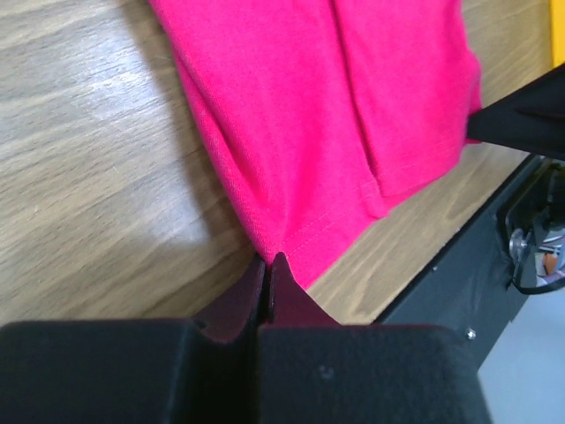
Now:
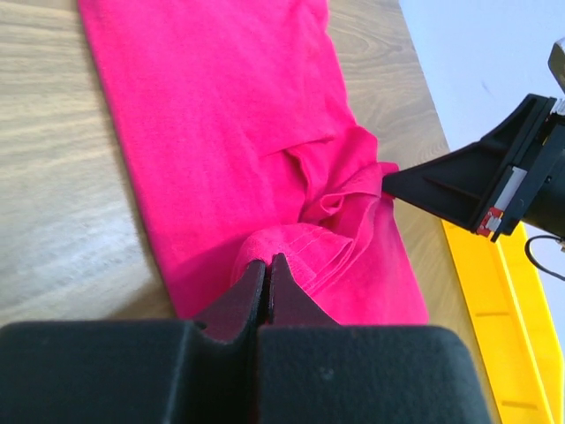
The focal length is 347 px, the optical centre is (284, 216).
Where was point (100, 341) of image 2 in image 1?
on the gripper
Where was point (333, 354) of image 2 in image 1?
on the gripper
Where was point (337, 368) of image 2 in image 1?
on the gripper
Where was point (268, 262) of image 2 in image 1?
on the gripper
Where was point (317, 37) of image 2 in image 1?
out of view
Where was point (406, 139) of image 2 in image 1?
out of view
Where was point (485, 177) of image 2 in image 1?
out of view
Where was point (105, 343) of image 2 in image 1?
on the gripper
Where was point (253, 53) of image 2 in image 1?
out of view
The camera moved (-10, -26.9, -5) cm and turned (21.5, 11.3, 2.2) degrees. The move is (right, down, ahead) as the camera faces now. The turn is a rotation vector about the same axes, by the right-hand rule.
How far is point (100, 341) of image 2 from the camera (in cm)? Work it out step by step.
Same point in image 1: it moves with the camera, so can't triangulate
Depth by eye ~ 3.2 cm
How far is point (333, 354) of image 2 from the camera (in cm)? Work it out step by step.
Same point in image 1: it moves with the camera, so can't triangulate
Depth by eye ~ 3.1 cm
